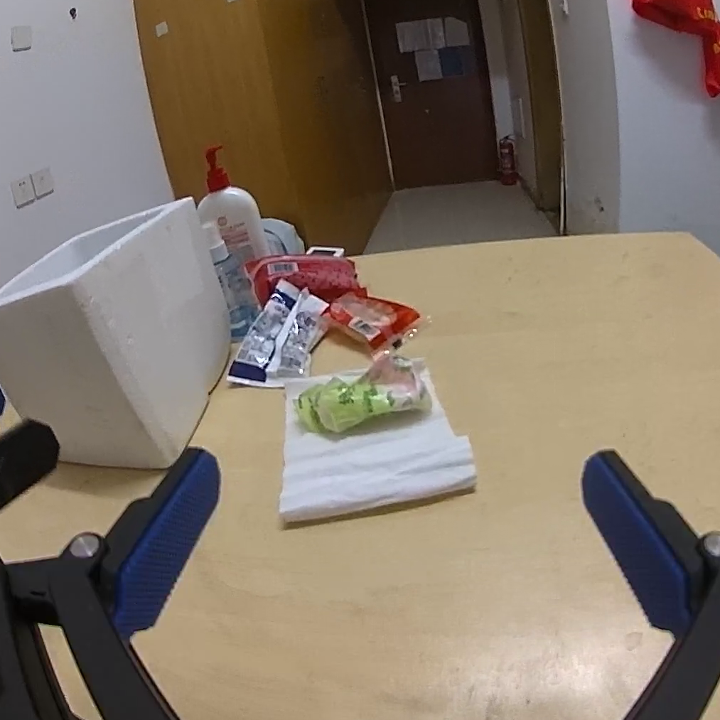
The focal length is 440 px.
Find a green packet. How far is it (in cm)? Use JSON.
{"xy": [337, 406], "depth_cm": 28.9}
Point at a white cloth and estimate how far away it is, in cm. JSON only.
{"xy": [404, 457], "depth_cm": 25.0}
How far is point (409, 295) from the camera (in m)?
0.47
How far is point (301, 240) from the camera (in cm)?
173.9
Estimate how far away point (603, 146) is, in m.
1.52
